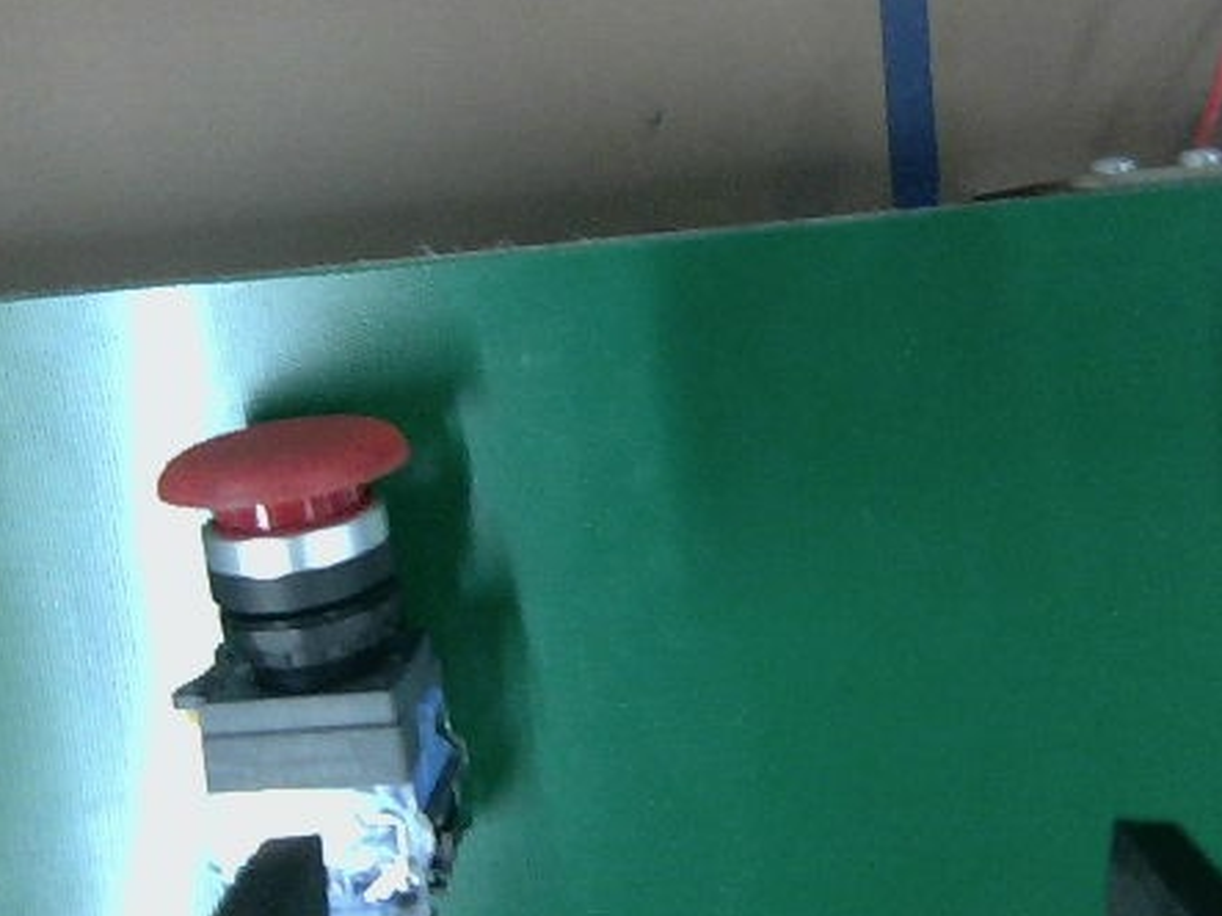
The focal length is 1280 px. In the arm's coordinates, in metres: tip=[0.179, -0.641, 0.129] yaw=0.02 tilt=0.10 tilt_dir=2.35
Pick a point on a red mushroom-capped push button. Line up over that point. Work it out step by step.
Red mushroom-capped push button: at (293, 475)
Where the gripper would land: (710, 708)
Error right in the image ≈ -0.064 m
Error up in the image ≈ 0.045 m
Image right, in the arm's axes = (cos(yaw), sin(yaw)) = (cos(0.02), sin(0.02)) = (1.000, 0.020)
Image up, in the arm's axes = (-sin(yaw), cos(yaw)) = (-0.020, 1.000)
Move = error right * image right + error up * image up = -0.064 * (1.000, 0.020) + 0.045 * (-0.020, 1.000) = (-0.065, 0.044) m
Target = tip + move = (0.179, -0.641) + (-0.065, 0.044) = (0.114, -0.597) m
Length of the move = sqrt((-0.065)^2 + 0.044^2) = 0.078 m
Lined up to begin with (within 0.02 m)? 0.078 >= 0.02, so no
